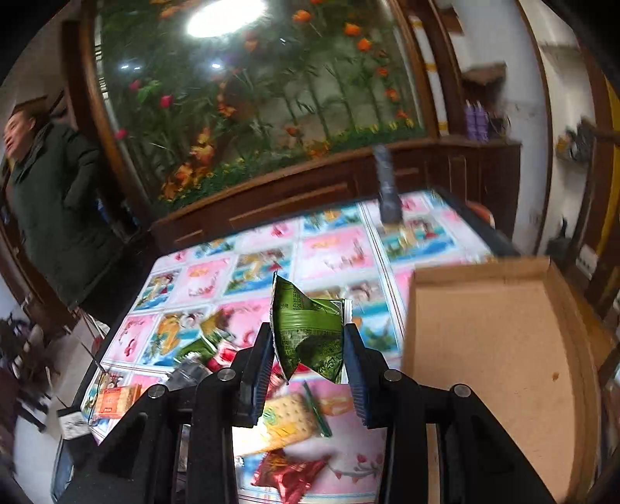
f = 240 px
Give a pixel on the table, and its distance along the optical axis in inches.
(x=337, y=248), 17 inches
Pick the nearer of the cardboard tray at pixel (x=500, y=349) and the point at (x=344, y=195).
The closer one is the cardboard tray at pixel (x=500, y=349).
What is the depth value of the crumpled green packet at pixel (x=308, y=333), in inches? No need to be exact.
I'd estimate 4 inches.
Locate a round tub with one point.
I can't find the round tub in this picture.
